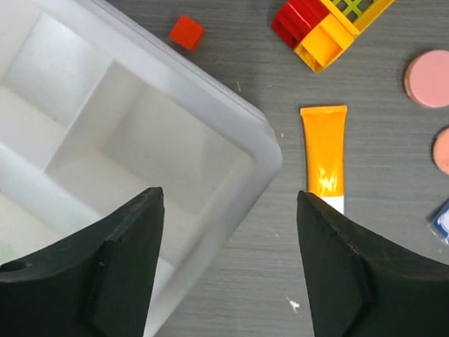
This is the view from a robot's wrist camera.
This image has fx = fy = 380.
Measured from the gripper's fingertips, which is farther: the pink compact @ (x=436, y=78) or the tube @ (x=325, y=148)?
the pink compact

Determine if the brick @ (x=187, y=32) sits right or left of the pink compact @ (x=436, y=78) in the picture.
left

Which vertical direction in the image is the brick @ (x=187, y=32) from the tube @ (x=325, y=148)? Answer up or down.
up

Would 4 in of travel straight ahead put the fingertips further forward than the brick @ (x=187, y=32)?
no

